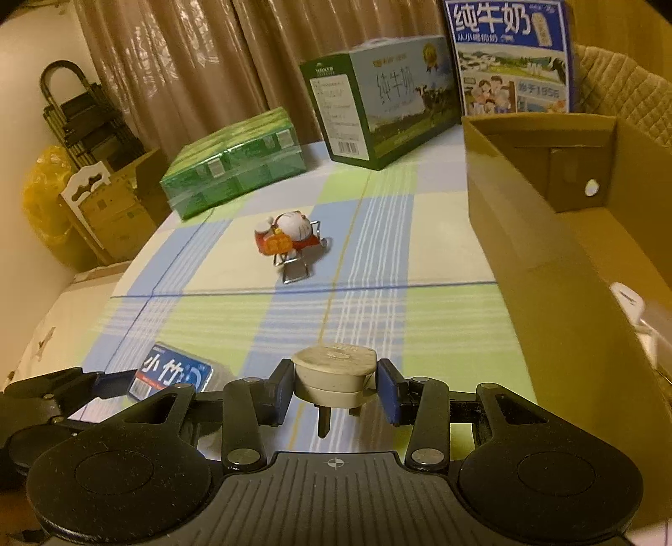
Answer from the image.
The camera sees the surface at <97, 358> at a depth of 35 cm.
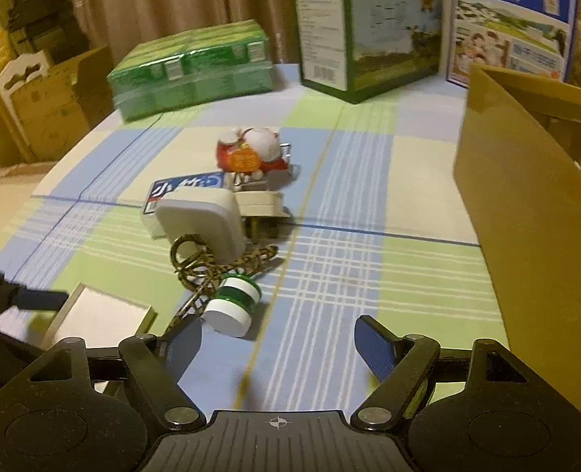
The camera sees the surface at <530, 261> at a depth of 17 cm.
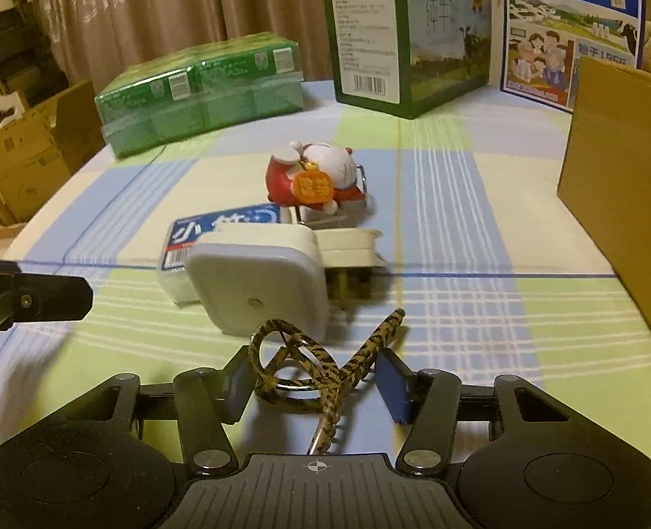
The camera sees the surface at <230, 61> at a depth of 38 cm.
